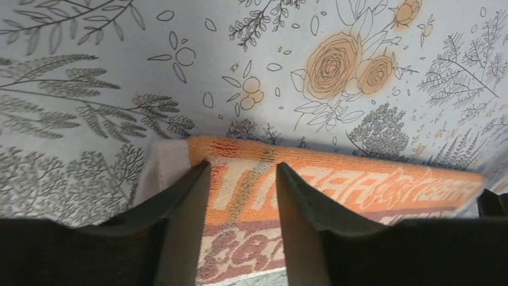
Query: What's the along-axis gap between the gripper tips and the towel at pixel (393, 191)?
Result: 2.0 inches
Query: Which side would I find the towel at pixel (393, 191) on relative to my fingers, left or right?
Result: Right
